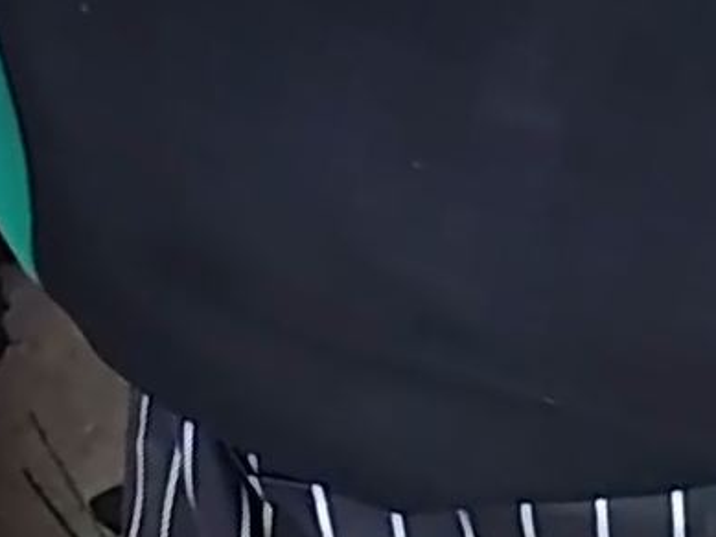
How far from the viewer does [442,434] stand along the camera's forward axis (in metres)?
0.36

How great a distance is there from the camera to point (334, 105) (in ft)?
0.92

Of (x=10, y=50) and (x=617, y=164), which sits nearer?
(x=617, y=164)

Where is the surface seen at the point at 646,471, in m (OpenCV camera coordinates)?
(0.089, 0.062, 0.375)

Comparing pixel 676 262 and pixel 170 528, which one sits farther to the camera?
pixel 170 528

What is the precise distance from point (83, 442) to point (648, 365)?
965 millimetres

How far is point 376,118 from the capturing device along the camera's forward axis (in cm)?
27.7

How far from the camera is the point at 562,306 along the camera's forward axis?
292mm

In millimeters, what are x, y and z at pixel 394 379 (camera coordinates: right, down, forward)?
(10, 31, 340)

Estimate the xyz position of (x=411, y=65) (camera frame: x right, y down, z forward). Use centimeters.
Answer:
(1.2, -4.3, 26.8)

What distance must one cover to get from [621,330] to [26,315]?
1.05 m

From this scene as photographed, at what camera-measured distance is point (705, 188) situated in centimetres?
25.6

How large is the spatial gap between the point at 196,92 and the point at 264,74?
2.0 centimetres

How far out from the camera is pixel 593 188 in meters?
0.27

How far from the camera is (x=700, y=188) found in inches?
10.13

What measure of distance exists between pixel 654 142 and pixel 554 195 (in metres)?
0.03

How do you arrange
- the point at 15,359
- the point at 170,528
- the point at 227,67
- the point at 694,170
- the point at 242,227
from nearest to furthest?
the point at 694,170
the point at 227,67
the point at 242,227
the point at 170,528
the point at 15,359

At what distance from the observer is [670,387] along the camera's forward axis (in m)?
0.31

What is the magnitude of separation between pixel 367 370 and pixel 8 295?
3.216 feet

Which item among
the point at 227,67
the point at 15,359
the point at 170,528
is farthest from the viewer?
the point at 15,359

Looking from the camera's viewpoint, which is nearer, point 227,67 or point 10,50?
point 227,67

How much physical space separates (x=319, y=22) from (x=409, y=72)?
22 mm

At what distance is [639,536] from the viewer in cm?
40.1
